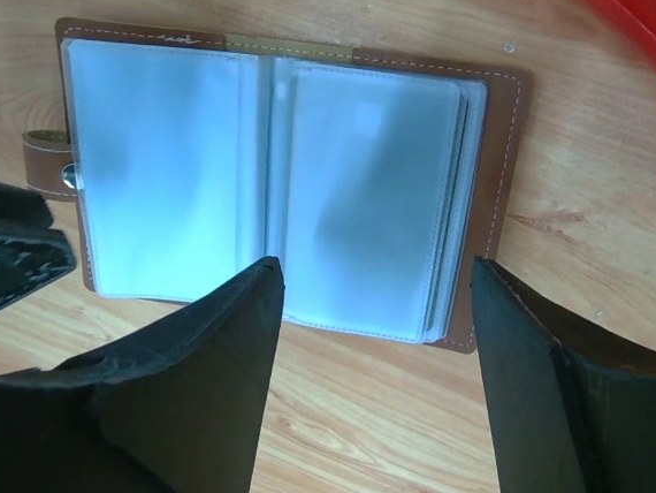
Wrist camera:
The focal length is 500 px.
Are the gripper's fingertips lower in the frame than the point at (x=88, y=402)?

no

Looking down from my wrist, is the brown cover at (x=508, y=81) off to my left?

no

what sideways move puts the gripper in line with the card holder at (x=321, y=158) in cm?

1.2 cm left

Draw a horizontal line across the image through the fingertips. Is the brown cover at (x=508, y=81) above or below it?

above

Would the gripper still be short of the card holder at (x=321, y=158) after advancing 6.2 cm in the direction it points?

no

